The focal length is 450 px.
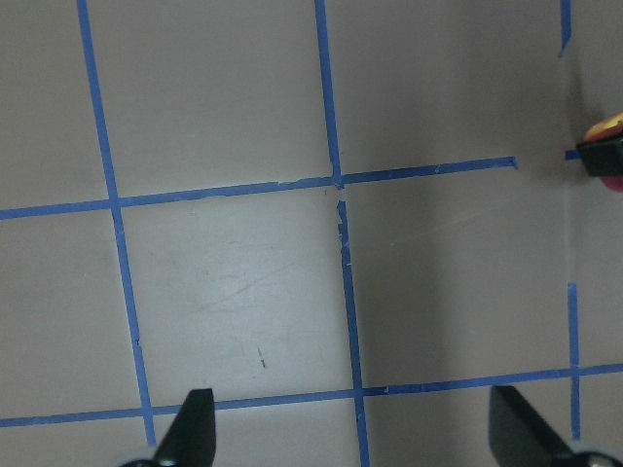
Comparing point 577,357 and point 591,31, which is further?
point 577,357

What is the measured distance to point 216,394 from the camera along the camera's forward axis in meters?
0.508

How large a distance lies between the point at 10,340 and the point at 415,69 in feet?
1.729

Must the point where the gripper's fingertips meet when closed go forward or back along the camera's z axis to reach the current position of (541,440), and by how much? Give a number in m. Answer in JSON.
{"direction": "back", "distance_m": 0.049}

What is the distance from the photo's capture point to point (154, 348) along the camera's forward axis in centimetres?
50.2

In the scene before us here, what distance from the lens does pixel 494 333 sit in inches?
19.39

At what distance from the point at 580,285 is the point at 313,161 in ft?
1.033

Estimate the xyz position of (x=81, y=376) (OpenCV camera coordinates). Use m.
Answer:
(-0.262, 0.158, 0.507)

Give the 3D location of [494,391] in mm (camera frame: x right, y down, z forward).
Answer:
(56, 49, 140)

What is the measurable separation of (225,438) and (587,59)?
0.558 metres

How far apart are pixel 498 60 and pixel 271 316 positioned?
13.98 inches

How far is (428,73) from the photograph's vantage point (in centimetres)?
45.6

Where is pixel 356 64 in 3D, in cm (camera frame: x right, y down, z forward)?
(4.3, -17.3, 45.6)

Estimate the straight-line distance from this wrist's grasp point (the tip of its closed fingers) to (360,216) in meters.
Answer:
0.329

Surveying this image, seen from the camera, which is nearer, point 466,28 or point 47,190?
point 466,28

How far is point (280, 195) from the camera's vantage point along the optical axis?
476mm

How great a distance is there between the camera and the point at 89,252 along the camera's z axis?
1.599 feet

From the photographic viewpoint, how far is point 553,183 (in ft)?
1.538

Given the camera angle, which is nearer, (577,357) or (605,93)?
(605,93)

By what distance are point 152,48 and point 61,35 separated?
0.093 m

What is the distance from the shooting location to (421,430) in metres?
0.510

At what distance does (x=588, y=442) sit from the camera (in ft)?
1.666

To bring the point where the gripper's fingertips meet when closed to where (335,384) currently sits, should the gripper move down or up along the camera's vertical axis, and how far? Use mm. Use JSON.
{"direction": "down", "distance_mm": 109}

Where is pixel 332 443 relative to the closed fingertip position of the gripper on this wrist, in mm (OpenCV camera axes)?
(8, 179, 354)

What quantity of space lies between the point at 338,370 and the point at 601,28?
0.444m
